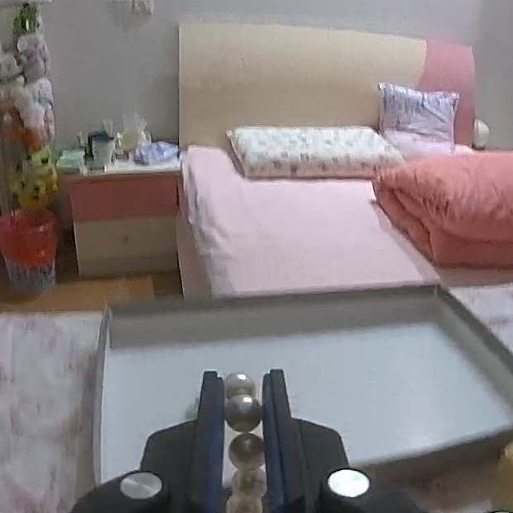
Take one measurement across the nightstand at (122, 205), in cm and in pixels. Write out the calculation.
Real size ≈ 47.2 cm
Opposite edges: (120, 161), (126, 274)
Size in the image = √((126 − 120)² + (274 − 161)²) = 113 px
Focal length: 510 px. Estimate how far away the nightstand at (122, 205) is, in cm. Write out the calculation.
Distance from the camera = focal length × real size ÷ size in the image = 510 × 47.2 ÷ 113 = 213.0 cm
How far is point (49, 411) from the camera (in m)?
0.352
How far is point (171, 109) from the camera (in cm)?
218.3
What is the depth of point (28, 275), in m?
1.891
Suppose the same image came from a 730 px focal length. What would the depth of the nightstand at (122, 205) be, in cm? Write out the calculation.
Distance from the camera = focal length × real size ÷ size in the image = 730 × 47.2 ÷ 113 = 304.9 cm
